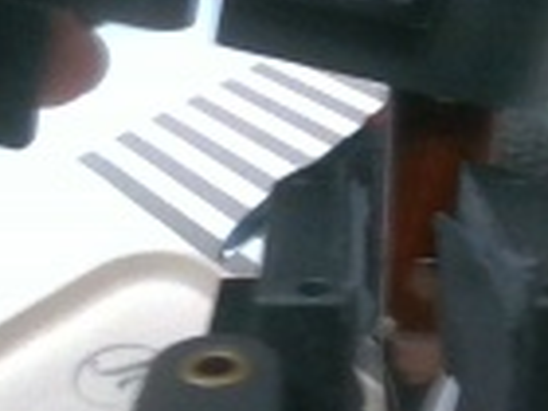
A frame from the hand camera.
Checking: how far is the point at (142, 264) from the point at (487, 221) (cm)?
~27.0 centimetres

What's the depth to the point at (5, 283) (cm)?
~36.0 centimetres

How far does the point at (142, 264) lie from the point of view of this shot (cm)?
~34.3 centimetres

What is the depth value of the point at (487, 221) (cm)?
~8.4 centimetres

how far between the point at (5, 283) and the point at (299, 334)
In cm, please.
~30.9 centimetres

